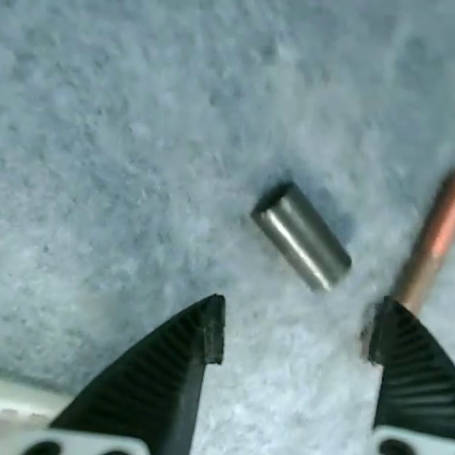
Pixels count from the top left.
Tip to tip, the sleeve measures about 38 mm.
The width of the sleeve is 17 mm.
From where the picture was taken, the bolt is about 140 mm away.
